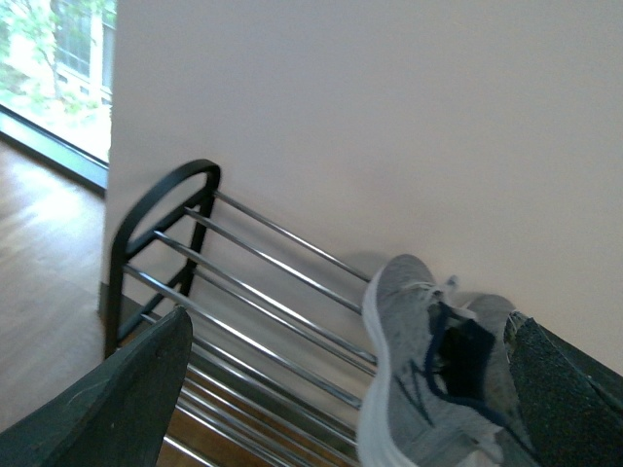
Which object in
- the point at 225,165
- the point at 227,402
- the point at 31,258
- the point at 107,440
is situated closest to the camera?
the point at 107,440

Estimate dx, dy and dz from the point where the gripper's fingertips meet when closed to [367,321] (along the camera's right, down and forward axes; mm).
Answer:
(52, 67, 315)

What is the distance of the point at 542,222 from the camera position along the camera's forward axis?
1.380 feet

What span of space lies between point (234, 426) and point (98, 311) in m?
0.408

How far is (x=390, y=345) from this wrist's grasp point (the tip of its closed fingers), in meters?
0.271

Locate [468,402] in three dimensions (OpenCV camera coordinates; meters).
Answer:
(0.106, 0.109, 0.258)

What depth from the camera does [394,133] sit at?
0.421m

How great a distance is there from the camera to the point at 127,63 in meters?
0.483

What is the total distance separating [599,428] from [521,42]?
37.4cm

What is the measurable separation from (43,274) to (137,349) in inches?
39.40

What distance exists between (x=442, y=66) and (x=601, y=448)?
375 mm

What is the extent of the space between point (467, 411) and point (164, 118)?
472mm

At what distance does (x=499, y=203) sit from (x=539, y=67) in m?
0.138

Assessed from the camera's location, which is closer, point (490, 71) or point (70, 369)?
point (490, 71)

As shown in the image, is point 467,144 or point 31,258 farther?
point 31,258

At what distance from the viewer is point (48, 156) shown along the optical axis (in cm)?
111.2

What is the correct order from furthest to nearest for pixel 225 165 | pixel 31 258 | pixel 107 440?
pixel 31 258 > pixel 225 165 > pixel 107 440

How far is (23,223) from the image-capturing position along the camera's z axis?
98.0 cm

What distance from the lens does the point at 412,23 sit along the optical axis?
1.196ft

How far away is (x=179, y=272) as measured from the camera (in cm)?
58.3

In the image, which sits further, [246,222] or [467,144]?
[246,222]

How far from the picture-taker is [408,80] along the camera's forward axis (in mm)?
391

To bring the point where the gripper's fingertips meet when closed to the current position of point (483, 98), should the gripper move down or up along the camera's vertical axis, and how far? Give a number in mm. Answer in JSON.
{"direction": "up", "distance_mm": 159}

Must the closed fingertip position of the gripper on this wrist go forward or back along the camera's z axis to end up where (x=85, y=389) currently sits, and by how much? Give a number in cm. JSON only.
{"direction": "back", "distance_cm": 3.3}

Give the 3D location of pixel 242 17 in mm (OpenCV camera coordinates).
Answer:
(-72, -235, 409)

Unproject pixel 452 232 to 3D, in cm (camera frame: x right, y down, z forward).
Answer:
(16.5, -0.8, 45.5)

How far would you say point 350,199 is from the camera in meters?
0.474
